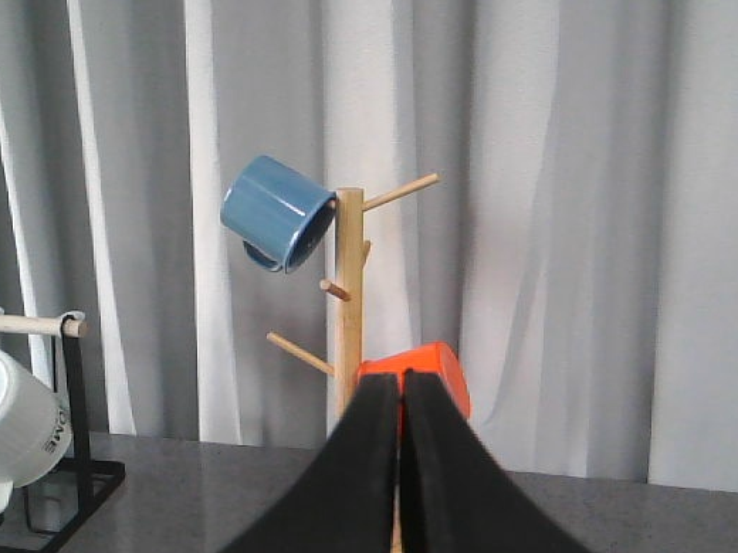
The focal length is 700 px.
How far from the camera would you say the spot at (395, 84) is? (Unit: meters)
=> ~0.619 meters
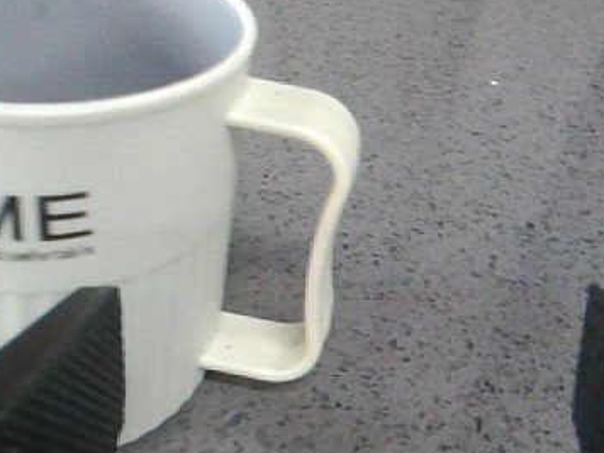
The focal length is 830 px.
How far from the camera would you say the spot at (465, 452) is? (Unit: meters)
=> ~0.216 meters
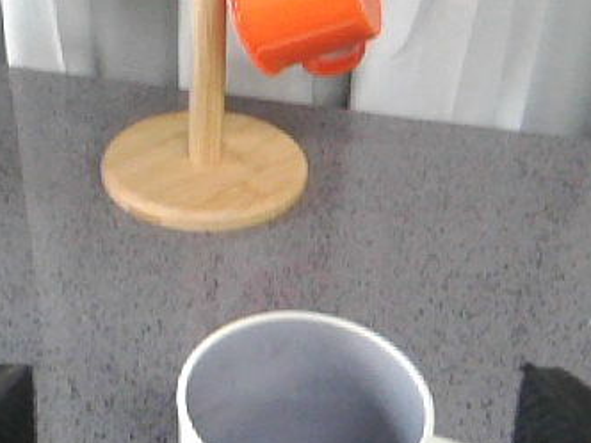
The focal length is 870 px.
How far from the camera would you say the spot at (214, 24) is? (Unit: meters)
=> ~0.512 meters
